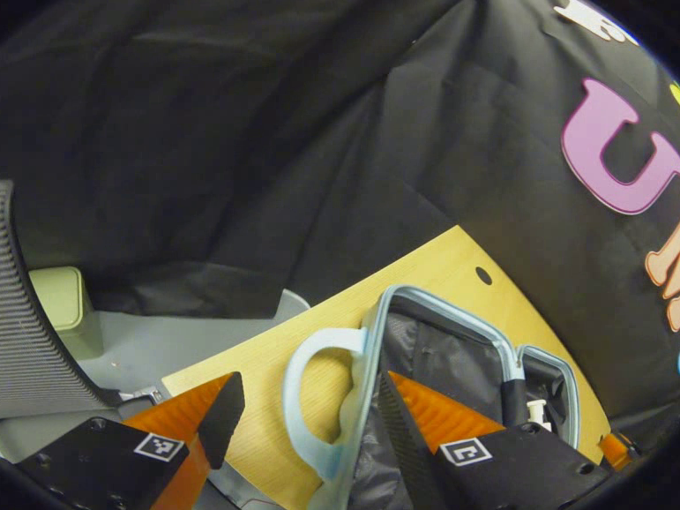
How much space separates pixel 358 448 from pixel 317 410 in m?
0.081

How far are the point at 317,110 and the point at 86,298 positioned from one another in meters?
0.820

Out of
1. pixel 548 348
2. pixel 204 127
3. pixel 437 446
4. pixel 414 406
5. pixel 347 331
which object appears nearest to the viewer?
pixel 437 446

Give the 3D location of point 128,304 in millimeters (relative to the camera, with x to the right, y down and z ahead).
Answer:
(-648, 170, 678)

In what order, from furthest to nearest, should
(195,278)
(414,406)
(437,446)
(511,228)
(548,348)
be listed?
(195,278) > (511,228) > (548,348) > (414,406) > (437,446)

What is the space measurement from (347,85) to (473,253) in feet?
1.801

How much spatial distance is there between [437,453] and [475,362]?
11.04 inches

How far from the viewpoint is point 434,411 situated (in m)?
0.096

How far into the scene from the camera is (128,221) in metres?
0.473

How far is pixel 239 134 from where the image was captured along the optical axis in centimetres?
48.3

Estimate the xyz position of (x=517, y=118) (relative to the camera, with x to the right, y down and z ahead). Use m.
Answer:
(0.430, -0.370, 0.501)

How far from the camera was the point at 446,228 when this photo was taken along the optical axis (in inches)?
29.68

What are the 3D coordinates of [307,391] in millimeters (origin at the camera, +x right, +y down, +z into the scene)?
(-27, 138, 224)

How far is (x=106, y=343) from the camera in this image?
599mm

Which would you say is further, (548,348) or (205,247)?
(205,247)

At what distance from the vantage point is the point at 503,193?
0.610 m

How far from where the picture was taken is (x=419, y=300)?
30.7cm

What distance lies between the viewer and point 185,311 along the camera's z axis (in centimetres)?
79.2

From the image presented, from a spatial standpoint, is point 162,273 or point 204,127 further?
point 162,273

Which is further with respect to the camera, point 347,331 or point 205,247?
point 205,247

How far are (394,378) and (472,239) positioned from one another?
681mm

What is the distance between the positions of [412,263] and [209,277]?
614 millimetres

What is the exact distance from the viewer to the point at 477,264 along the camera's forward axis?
614mm
